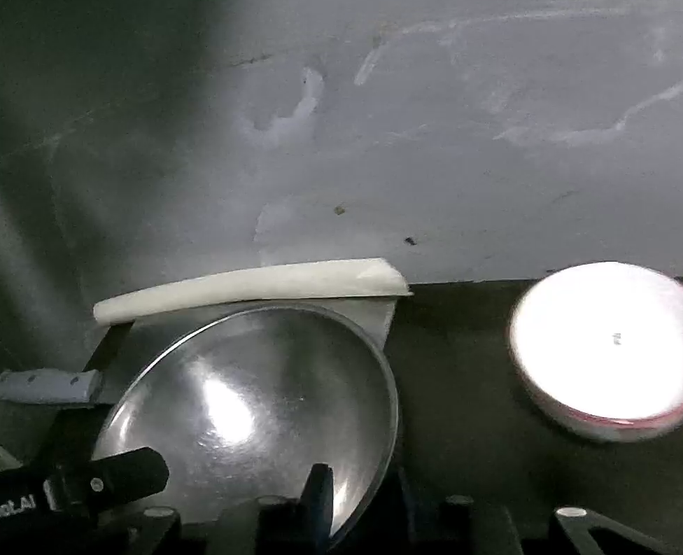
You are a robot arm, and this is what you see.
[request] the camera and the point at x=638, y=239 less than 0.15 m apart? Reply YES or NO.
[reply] NO
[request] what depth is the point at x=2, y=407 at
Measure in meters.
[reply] 0.470 m
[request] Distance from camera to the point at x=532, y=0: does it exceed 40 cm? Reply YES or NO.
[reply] NO
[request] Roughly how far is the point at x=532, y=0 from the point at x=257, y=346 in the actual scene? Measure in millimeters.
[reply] 191 mm
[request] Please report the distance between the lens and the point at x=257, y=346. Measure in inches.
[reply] 8.4 in
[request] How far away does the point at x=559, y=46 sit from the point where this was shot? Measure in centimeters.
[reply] 20.4 cm
